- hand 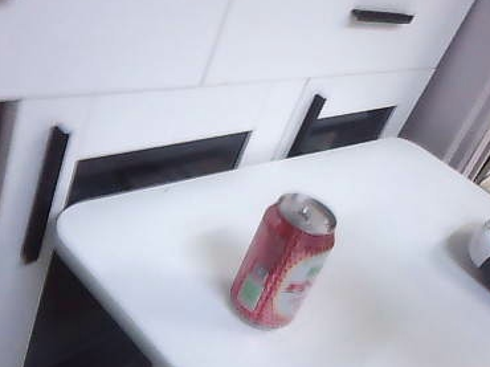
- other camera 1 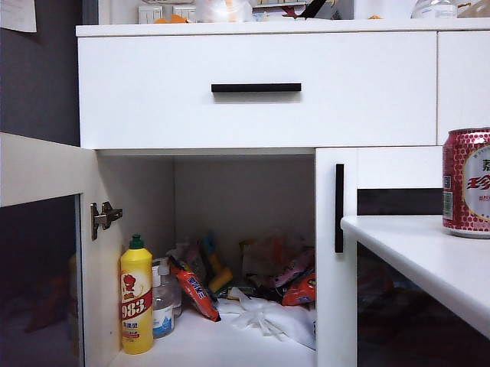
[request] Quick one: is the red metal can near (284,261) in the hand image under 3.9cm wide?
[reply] Nope.
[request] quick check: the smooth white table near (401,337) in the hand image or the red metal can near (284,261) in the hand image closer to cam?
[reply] The red metal can, by the look of it.
